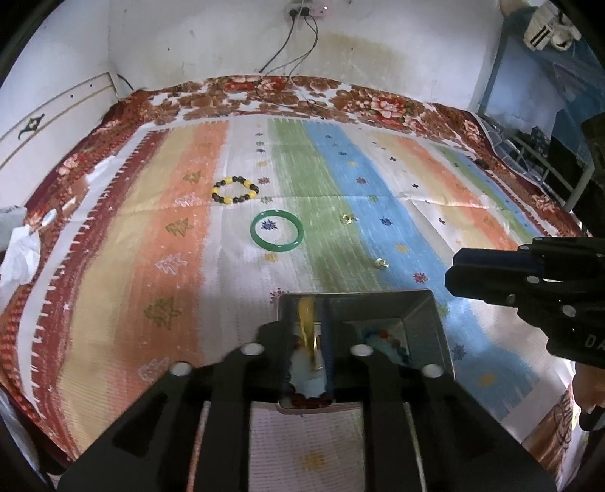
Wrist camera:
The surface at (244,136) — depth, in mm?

525 mm

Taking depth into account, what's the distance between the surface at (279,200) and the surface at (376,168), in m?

0.262 m

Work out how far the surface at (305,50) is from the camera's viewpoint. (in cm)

79.2 cm

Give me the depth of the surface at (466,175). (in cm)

62.1 cm

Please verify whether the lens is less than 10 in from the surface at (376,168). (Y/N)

N

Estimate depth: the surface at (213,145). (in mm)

479 mm

